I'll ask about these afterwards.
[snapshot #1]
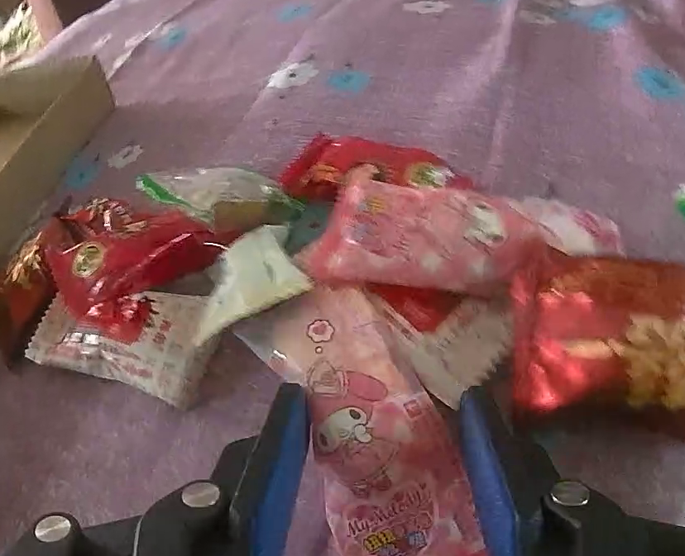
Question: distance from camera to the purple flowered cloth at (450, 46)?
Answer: 23.5 cm

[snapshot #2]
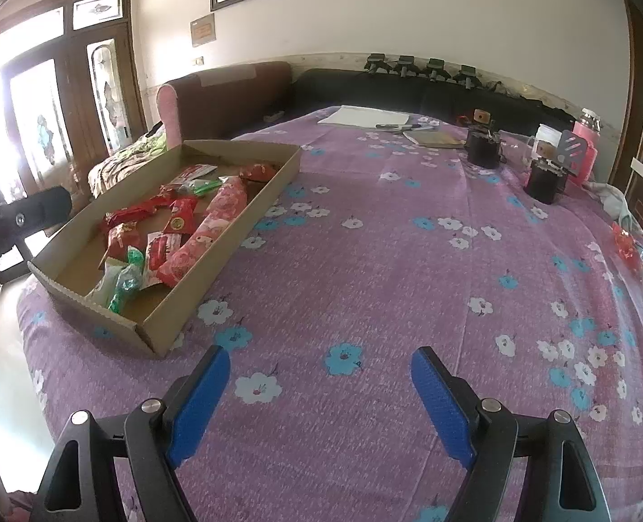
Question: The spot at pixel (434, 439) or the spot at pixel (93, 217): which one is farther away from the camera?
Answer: the spot at pixel (93, 217)

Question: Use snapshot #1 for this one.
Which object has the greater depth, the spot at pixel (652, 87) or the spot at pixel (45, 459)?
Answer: the spot at pixel (652, 87)

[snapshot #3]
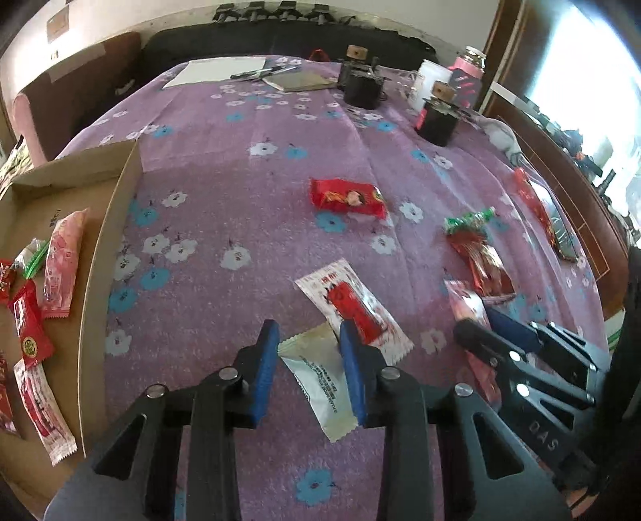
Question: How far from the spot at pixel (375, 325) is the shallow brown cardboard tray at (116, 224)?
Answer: 18.6 cm

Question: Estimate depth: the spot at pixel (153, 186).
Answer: 18.0 cm

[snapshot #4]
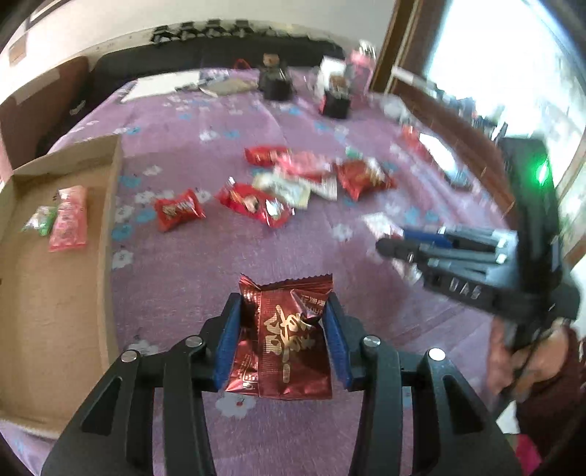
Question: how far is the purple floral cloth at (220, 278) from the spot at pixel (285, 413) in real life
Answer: 10.6 cm

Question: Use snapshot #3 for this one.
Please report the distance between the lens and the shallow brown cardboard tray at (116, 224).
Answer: 13.4 cm

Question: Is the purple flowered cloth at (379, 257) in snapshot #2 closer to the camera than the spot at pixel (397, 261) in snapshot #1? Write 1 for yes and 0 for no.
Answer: 0

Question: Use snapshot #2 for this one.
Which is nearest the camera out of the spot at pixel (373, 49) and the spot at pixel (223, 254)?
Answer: the spot at pixel (223, 254)

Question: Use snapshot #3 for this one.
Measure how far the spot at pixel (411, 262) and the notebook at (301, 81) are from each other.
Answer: 36.9 cm

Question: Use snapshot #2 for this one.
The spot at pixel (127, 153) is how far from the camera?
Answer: 186.4 cm

